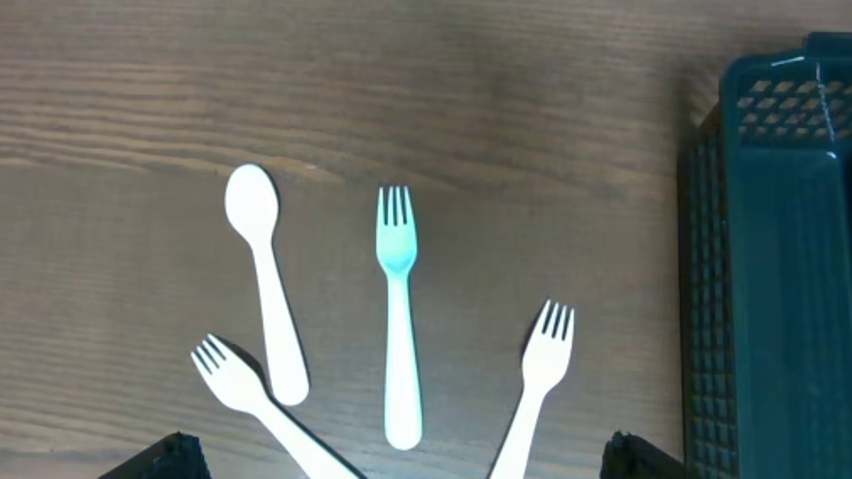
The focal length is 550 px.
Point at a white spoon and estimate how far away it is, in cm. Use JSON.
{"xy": [248, 194], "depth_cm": 36.2}
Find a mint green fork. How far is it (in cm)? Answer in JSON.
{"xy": [395, 247], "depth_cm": 34.7}
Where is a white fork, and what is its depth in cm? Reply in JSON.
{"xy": [549, 348], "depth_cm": 33.0}
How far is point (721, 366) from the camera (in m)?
0.27
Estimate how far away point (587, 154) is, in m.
0.36
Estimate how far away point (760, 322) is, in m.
0.33
